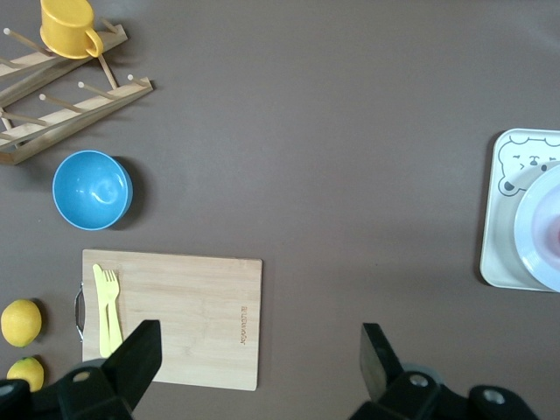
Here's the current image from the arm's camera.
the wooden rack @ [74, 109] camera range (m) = 0.558
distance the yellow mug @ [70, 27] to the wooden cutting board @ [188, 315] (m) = 0.494
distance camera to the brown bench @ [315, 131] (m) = 0.586
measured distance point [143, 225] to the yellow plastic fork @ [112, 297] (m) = 0.143
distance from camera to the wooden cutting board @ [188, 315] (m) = 0.608
